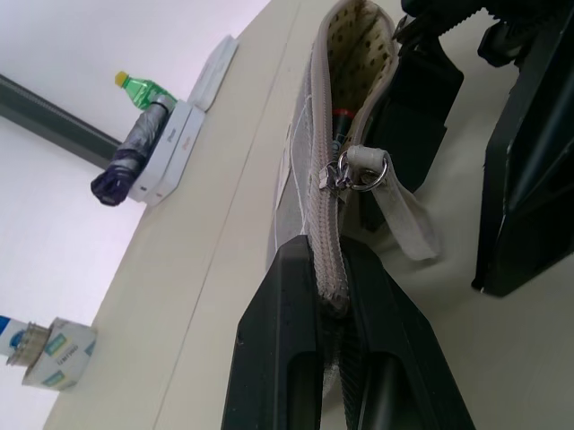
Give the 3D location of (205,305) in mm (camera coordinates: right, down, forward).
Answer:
(-65, 71, 286)

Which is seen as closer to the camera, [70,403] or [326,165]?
[326,165]

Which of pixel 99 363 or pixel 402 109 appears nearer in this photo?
pixel 402 109

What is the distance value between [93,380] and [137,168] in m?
0.30

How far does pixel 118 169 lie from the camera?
54.5 cm

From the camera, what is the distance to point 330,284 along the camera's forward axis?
0.232ft

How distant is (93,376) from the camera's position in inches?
17.04

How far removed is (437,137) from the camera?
13.9 centimetres

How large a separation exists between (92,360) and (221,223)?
11.75 inches

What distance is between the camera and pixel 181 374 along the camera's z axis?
26.4 centimetres

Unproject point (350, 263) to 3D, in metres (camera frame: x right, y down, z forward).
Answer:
(0.013, 0.010, 0.073)

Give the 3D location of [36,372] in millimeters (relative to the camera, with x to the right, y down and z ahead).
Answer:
(-324, 201, 458)

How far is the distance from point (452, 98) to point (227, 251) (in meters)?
0.21

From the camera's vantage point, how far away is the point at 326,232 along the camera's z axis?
77 mm

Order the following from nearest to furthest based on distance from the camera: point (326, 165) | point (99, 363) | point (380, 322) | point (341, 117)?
point (380, 322) → point (326, 165) → point (341, 117) → point (99, 363)

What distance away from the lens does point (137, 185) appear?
557 millimetres

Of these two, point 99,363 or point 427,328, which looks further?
point 99,363

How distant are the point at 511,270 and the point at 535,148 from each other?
1.12 inches

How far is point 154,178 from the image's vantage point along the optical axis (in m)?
0.54

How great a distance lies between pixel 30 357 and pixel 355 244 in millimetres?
547

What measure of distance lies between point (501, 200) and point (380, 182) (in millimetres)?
25

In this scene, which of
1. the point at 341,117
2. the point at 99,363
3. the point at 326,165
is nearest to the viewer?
the point at 326,165

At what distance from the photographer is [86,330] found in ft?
1.66
